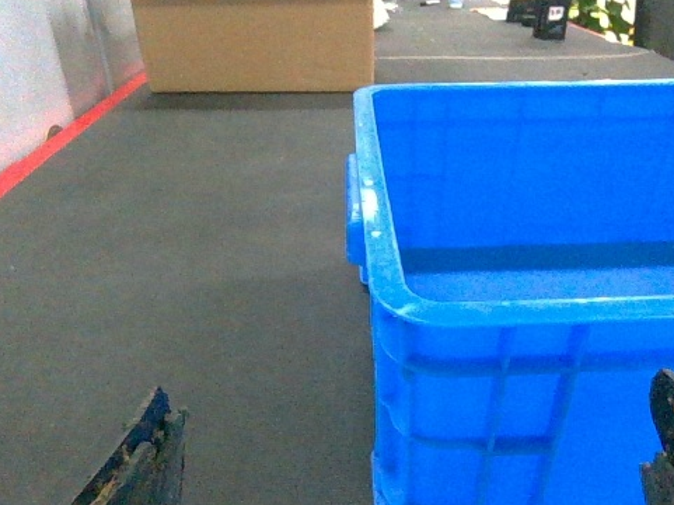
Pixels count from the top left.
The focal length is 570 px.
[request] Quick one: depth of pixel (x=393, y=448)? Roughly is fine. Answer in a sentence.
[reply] Seen from the camera, pixel (x=393, y=448) lies at a depth of 0.27 meters.
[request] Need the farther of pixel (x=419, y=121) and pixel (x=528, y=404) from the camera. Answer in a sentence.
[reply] Ranking pixel (x=419, y=121) and pixel (x=528, y=404) by depth, the farther comes out as pixel (x=419, y=121).
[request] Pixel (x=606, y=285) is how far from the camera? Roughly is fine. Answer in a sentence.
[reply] The camera's distance to pixel (x=606, y=285) comes out to 0.49 meters.
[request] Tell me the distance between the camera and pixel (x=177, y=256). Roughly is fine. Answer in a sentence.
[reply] The photo places pixel (x=177, y=256) at a depth of 0.60 meters.
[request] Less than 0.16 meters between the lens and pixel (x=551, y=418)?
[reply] no
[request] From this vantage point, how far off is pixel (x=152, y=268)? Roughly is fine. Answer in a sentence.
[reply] As far as I can tell, pixel (x=152, y=268) is 0.58 meters from the camera.
